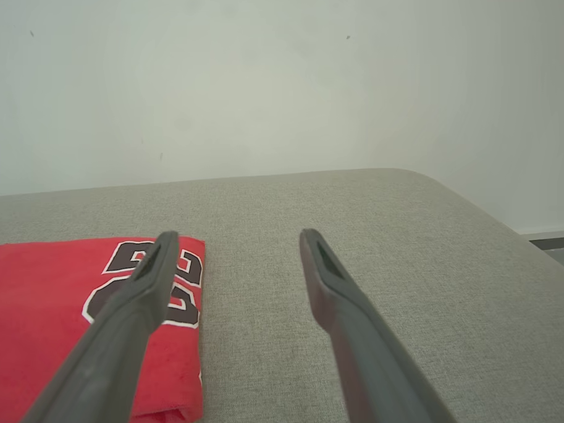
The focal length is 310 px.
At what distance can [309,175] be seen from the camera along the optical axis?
20.21 inches

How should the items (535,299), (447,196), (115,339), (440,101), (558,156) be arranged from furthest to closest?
(558,156), (440,101), (447,196), (535,299), (115,339)

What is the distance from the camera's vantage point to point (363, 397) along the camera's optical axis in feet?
0.202

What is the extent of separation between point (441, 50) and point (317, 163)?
1.014 feet

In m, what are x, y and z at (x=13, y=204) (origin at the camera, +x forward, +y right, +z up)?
(0.387, -0.376, 0.011)

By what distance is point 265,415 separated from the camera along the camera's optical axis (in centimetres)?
17.6

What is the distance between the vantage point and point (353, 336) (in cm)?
7.2

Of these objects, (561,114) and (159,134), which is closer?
(159,134)

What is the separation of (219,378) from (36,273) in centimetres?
16.3

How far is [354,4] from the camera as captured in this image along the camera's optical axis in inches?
22.19

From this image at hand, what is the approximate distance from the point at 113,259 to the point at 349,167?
1.864 feet

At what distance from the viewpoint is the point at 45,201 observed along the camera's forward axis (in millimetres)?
394

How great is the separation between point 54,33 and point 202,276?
556mm

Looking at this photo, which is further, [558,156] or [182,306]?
[558,156]

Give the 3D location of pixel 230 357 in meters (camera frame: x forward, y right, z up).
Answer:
(0.204, -0.036, -0.102)

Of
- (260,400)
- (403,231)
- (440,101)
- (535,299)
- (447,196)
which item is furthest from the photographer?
(440,101)

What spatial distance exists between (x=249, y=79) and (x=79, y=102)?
12.98 inches

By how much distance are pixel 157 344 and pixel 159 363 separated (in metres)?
0.012

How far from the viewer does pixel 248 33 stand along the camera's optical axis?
0.556m

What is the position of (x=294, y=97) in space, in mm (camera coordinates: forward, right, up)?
(618, 23, 223)

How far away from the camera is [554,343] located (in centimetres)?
22.9

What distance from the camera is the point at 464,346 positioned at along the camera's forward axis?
0.727 feet

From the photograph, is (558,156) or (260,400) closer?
(260,400)
